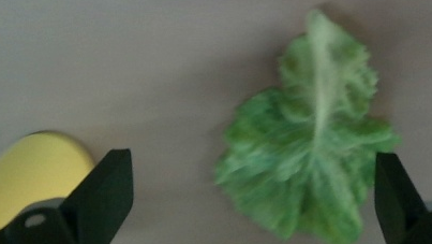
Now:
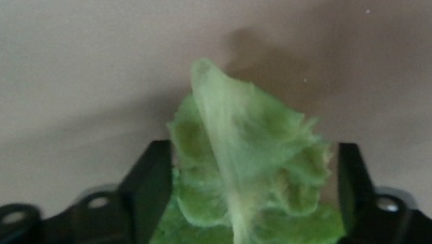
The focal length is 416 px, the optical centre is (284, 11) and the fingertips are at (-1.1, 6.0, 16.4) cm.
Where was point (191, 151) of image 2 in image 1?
[293, 74]
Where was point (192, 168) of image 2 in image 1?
[291, 87]
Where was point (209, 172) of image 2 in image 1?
[302, 88]
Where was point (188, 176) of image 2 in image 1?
[287, 93]
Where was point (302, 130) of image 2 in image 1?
[362, 58]
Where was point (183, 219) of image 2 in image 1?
[282, 122]
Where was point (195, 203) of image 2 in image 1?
[293, 108]
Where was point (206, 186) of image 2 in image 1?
[299, 98]
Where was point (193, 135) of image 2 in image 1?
[295, 65]
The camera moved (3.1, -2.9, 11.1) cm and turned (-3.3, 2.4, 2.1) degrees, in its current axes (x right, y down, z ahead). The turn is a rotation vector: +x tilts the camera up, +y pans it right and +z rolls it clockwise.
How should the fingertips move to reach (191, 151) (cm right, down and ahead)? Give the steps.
Match in image 1: (293, 74)
Lens distortion: small
With the camera's turn undone = (293, 74) rotated by (3.3, -2.4, -2.1) degrees = (277, 50)
Disparity in y = 50 - 151 = -101 px
Pixels from centre = 50 - 11 = 39 px
Depth = (focal length * move down - pixels from centre * move ahead) / disparity = (416 * (-2.9) - 39 * 11.1) / (-101) = (-1206.4 - 432.9) / (-101) = -1639.3 / (-101) = 16.2 cm
Right of the camera = (x - centre x) * depth / focal length = (191 - 284) * 16.2 / 416 = -3.6 cm
Down from the camera = (y - centre y) * depth / focal length = (151 - 11) * 16.2 / 416 = 5.5 cm
Offset = (right, down, depth) - fingertips = (-3.6, 5.5, 16.2) - (-1.1, 6.0, 16.4) = (-2.5, -0.5, -0.2) cm
Would closing now pinch that exact spot? maybe
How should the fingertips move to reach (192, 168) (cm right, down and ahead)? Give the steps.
Match in image 1: (291, 87)
Lens distortion: small
With the camera's turn undone = (291, 87) rotated by (3.3, -2.4, -2.1) degrees = (276, 62)
Disparity in y = 62 - 168 = -106 px
Pixels from centre = 62 - 11 = 51 px
Depth = (focal length * move down - pixels from centre * move ahead) / disparity = (416 * (-2.9) - 51 * 11.1) / (-106) = (-1206.4 - 566.1) / (-106) = -1772.5 / (-106) = 16.7 cm
Right of the camera = (x - centre x) * depth / focal length = (192 - 284) * 16.7 / 416 = -3.7 cm
Down from the camera = (y - centre y) * depth / focal length = (168 - 11) * 16.7 / 416 = 6.3 cm
Offset = (right, down, depth) - fingertips = (-3.7, 6.3, 16.7) - (-1.1, 6.0, 16.4) = (-2.6, 0.3, 0.3) cm
Would closing now pinch that exact spot? maybe
